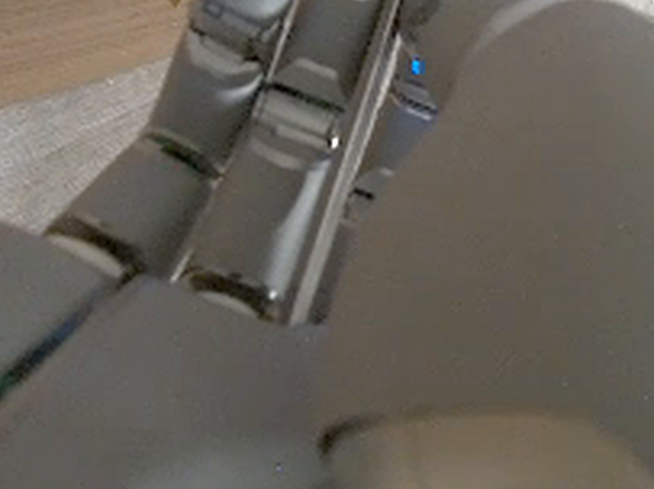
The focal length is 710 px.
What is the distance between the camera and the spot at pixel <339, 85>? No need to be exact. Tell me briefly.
Maybe 4 inches.
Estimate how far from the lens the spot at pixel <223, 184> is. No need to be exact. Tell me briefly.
Roughly 4 inches.
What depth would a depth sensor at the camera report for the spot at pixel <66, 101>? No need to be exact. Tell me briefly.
Roughly 23 inches.
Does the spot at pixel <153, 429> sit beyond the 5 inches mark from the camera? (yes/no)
No
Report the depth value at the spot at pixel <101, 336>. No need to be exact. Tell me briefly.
About 3 inches.
